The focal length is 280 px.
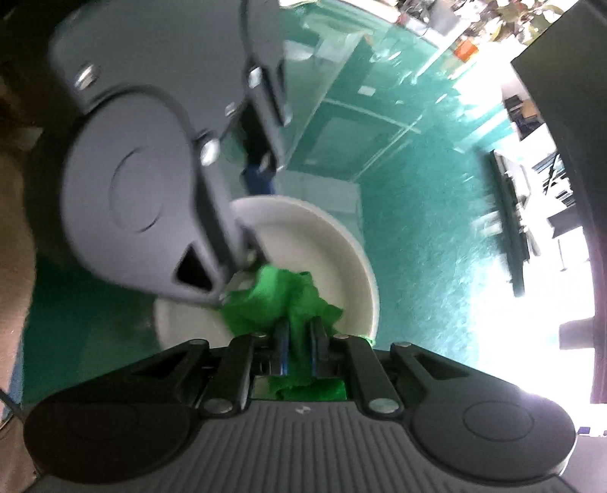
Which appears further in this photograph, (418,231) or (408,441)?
(418,231)

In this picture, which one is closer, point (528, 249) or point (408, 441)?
point (408, 441)

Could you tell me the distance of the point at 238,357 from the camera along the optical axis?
0.080 metres

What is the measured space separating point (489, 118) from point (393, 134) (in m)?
0.321

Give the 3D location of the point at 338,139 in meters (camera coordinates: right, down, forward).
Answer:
(0.040, -0.119, 0.266)

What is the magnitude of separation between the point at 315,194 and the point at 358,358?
7.22 inches

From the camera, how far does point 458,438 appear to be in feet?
0.132

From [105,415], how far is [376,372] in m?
0.069

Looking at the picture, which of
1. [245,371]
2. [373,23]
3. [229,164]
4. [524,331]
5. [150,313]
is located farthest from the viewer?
[373,23]

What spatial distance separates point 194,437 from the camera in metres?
0.044

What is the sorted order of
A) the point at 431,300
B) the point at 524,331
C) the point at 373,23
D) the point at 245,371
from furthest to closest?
1. the point at 373,23
2. the point at 524,331
3. the point at 431,300
4. the point at 245,371

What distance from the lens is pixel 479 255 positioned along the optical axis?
11.90 inches

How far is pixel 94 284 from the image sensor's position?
0.168m

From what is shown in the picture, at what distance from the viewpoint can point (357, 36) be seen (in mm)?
336

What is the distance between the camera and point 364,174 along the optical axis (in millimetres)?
266

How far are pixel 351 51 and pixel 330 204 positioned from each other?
0.860ft

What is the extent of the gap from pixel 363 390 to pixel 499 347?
0.346 metres

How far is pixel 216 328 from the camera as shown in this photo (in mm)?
187

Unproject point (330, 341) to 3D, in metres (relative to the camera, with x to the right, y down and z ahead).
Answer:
(0.012, 0.032, 0.103)

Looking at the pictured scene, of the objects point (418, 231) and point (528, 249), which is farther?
point (528, 249)

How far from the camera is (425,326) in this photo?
252 mm

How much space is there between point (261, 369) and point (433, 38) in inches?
24.85

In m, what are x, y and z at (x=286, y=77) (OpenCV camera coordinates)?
(-0.013, -0.198, 0.266)
